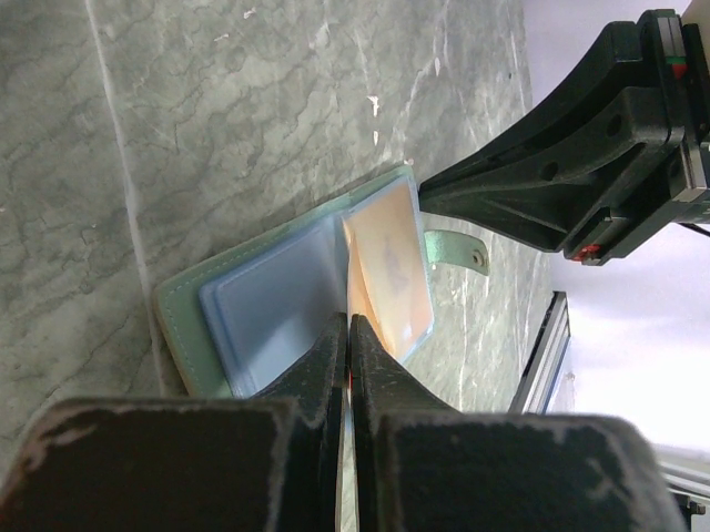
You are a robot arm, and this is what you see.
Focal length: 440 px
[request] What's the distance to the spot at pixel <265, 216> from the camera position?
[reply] 16.2 centimeters
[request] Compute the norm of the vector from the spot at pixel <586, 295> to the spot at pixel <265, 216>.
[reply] 53.8 centimeters
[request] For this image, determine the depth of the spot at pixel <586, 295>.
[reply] 57.4 centimeters
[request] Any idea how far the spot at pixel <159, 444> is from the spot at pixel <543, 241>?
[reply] 22.9 centimeters
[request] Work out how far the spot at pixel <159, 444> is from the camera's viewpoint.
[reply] 3.7 centimeters
